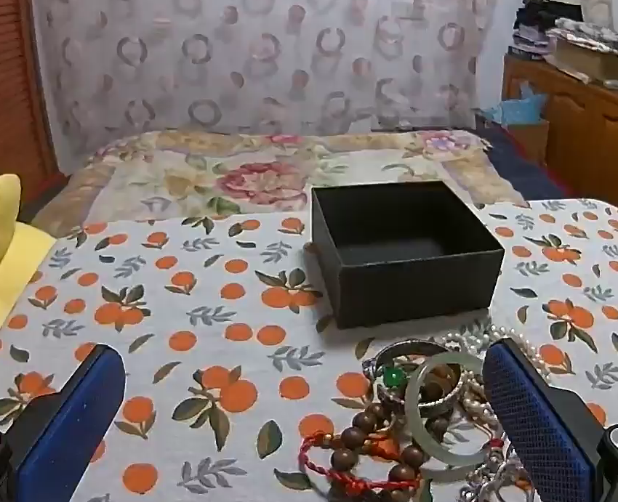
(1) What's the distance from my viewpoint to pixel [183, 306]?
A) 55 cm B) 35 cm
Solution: B
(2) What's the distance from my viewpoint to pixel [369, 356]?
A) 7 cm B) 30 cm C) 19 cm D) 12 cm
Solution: B
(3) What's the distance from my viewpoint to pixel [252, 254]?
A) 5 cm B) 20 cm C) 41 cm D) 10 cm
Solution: C
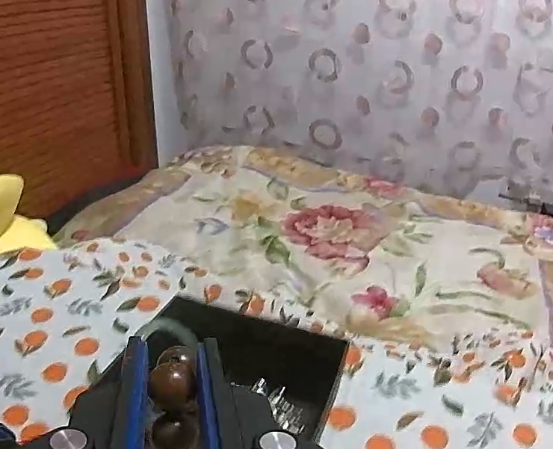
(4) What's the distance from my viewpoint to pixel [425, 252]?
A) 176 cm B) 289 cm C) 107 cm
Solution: C
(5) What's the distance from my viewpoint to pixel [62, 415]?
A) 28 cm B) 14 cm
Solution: A
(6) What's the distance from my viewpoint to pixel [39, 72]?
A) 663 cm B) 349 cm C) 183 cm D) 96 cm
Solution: D
